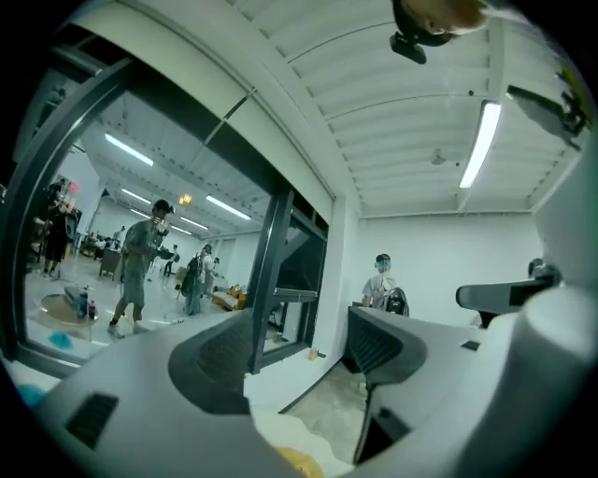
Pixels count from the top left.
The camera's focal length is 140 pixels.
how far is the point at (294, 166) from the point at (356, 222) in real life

I'd say 1.68 meters.

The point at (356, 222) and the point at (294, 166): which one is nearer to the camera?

The point at (294, 166) is nearer the lens.

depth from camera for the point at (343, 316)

It's about 1.74 meters away.

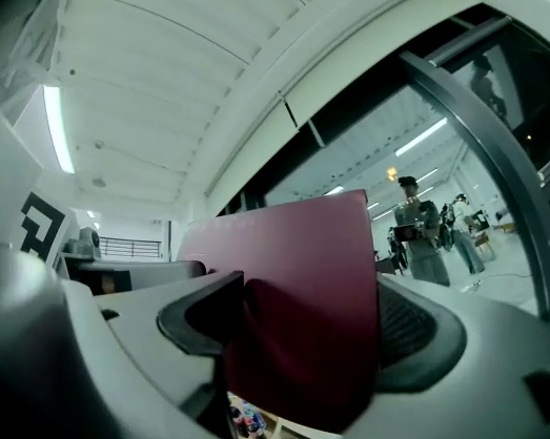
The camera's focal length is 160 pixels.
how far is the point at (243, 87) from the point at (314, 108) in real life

I'd say 0.76 meters.

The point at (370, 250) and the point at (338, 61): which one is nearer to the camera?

The point at (370, 250) is nearer the lens.

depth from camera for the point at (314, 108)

It's about 0.77 meters away.

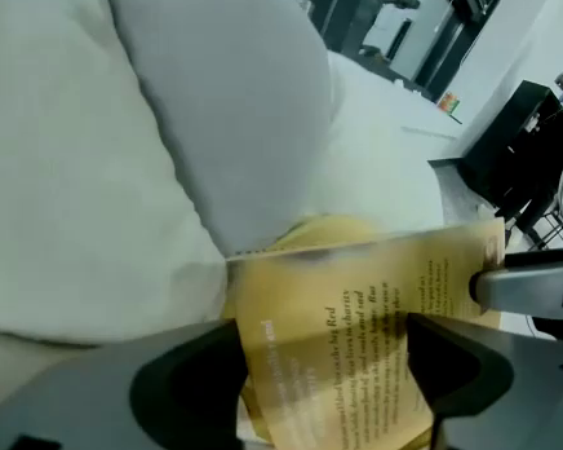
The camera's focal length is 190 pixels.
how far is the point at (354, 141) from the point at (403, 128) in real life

I'd say 0.47 meters.

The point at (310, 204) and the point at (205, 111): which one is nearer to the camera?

The point at (205, 111) is nearer the lens.

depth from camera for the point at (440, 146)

It's about 0.85 meters away.

